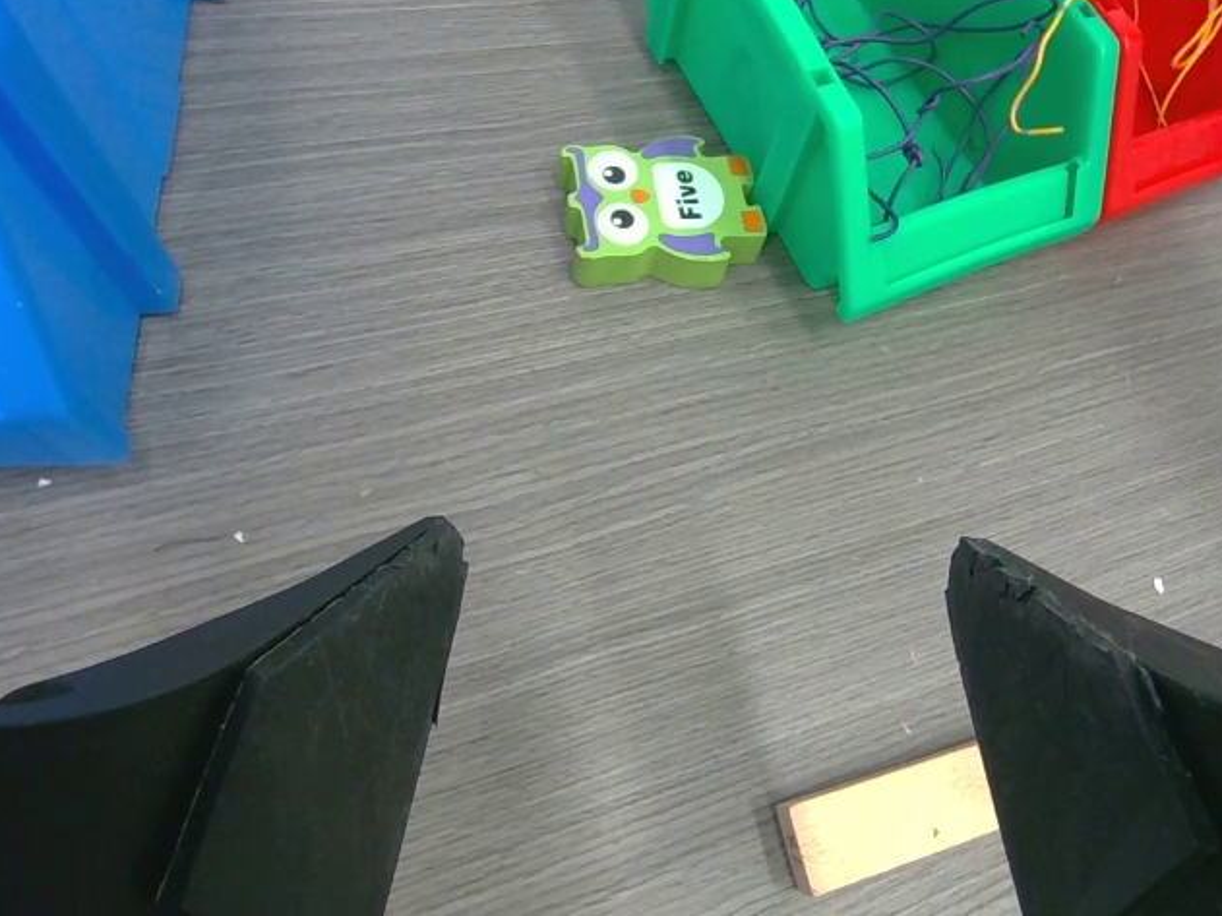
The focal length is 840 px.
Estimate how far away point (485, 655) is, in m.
0.244
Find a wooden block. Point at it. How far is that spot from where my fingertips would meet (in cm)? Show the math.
Where the fingertips would meet: at (702, 556), depth ≈ 14.9 cm
Wooden block: at (878, 820), depth ≈ 23.6 cm
Forward = object depth − fingertip depth = 23.6 − 14.9 = 8.7 cm
Right of the fingertips ≈ 4.8 cm
Down from the fingertips ≈ 8.6 cm
Distance = √(forward² + right² + down²) = √(8.7² + 4.8² + 8.6²) = 13.1 cm
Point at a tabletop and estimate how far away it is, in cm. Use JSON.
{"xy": [674, 432], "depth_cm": 28.4}
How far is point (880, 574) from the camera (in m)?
0.280
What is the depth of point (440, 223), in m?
0.295
